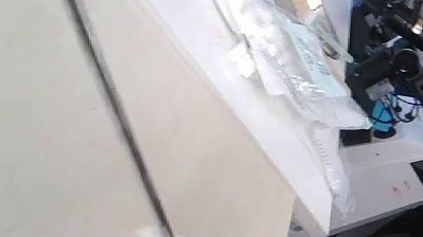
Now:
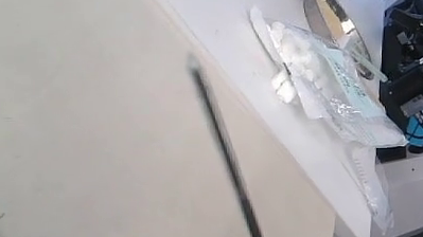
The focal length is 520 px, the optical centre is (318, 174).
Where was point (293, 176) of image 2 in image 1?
[249, 154]
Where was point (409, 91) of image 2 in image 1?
[375, 74]
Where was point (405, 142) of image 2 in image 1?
[369, 125]
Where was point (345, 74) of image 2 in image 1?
[308, 51]
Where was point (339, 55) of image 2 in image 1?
[304, 31]
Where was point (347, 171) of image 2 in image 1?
[308, 152]
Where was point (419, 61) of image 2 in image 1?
[386, 45]
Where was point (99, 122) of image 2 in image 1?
[26, 82]
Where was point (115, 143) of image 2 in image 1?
[45, 107]
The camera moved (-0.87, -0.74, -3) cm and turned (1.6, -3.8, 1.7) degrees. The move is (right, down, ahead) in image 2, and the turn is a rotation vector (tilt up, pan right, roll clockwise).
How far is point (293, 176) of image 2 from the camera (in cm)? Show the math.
In image 1: (249, 154)
Lens distortion: small
Corrected for the turn = (249, 154) rotated by (-1.6, 3.8, -1.7) degrees = (284, 170)
Parallax in x = 284 − 293 = -9 px, too small to triangulate
Estimated depth ≈ 67.3 cm
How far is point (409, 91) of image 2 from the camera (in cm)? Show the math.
In image 1: (375, 74)
Lens distortion: small
Corrected for the turn = (375, 74) rotated by (-1.6, 3.8, -1.7) degrees = (407, 86)
Parallax in y = 86 − 91 = -5 px, too small to triangulate
Estimated depth ≈ 130.5 cm
